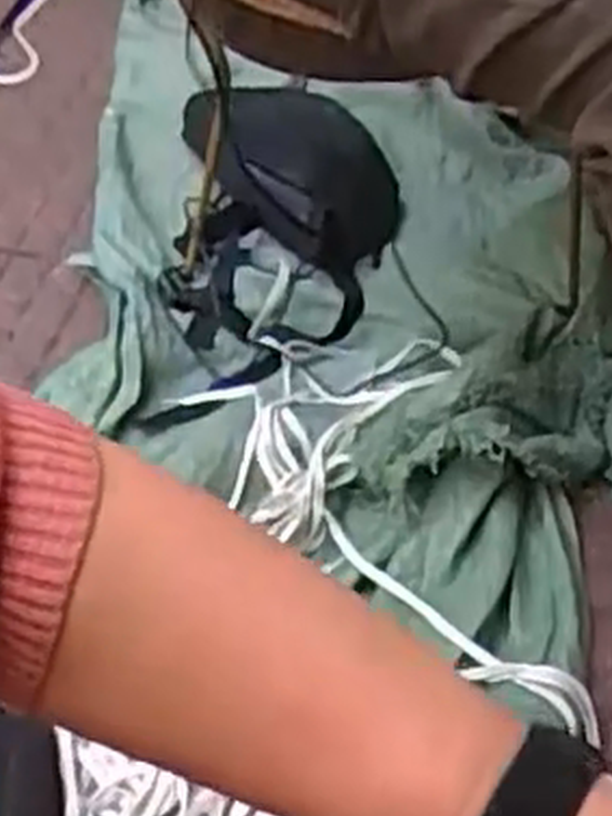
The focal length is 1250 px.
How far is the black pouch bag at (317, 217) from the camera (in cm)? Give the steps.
Opposite edges: (250, 87), (250, 385)
Physical span ≈ 27.9 cm
Span in pixels = 385 - 87 = 298 px
Depth = focal length * physical span / span in pixels = 1250 * 27.9 / 298 = 117.0 cm
